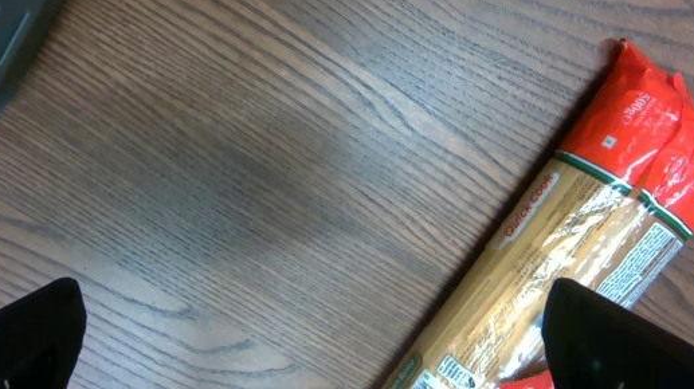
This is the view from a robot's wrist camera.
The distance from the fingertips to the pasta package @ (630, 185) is 20.4 centimetres.
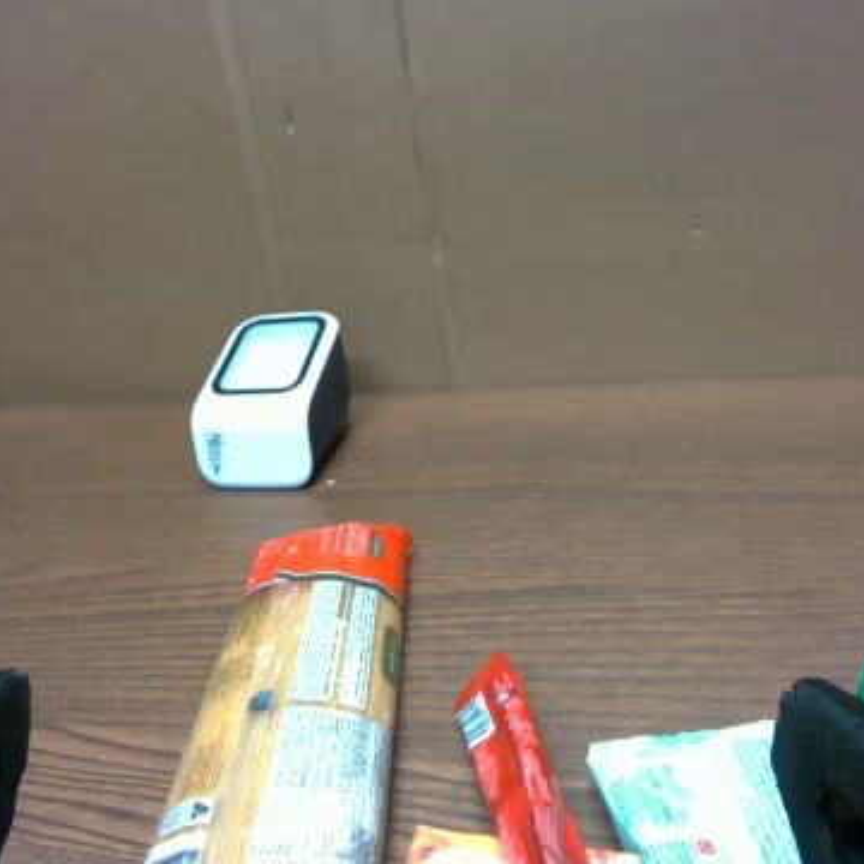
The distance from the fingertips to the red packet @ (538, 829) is 18.0 centimetres.
